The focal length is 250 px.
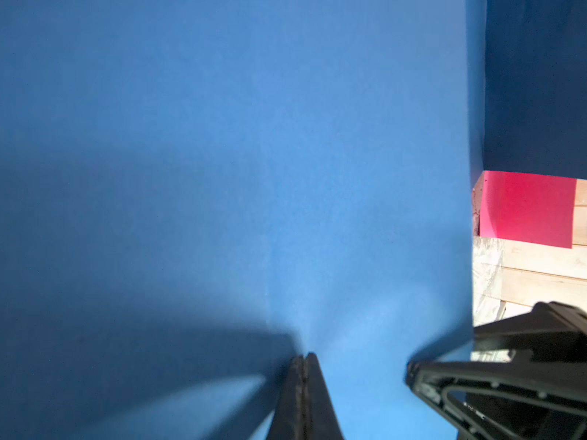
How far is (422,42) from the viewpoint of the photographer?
89 mm

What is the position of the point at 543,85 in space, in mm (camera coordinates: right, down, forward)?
(219, -110, 205)

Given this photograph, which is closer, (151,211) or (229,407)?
(151,211)

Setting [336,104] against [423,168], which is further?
[423,168]

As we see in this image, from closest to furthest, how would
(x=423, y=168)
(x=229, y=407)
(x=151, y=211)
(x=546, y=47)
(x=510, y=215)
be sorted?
1. (x=151, y=211)
2. (x=229, y=407)
3. (x=423, y=168)
4. (x=546, y=47)
5. (x=510, y=215)

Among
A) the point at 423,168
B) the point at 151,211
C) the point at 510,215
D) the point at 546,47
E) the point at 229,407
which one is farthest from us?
the point at 510,215

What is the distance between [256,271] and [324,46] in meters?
0.06

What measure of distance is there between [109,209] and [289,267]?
0.156 ft

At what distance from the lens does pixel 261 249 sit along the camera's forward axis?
2.85 inches

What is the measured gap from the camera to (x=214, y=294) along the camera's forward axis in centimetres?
6.8

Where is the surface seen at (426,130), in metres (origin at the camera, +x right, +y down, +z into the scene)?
(0.053, -0.034, 0.096)

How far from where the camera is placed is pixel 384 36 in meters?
0.08

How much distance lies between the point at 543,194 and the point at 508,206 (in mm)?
40

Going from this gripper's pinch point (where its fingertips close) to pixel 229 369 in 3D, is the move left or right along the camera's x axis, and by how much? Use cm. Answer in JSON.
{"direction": "left", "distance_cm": 2.4}

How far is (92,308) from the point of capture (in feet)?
0.18

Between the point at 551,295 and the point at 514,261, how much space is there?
9.0cm

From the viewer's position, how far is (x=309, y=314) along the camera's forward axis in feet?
0.29

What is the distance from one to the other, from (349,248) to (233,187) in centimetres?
4.7

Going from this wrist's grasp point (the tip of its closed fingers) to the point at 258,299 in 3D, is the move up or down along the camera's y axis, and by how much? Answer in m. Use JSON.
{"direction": "up", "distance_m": 0.028}

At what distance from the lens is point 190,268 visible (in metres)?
0.06

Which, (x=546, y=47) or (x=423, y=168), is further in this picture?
(x=546, y=47)

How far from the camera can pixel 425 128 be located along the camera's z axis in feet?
0.31

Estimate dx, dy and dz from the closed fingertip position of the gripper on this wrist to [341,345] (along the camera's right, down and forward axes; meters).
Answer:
(0.015, -0.003, 0.005)

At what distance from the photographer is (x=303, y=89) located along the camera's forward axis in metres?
0.07

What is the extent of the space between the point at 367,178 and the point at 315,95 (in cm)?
3.1

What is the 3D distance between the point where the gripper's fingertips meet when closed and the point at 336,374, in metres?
0.02

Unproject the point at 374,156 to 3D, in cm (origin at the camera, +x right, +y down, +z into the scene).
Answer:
(2.9, -2.1, 8.6)
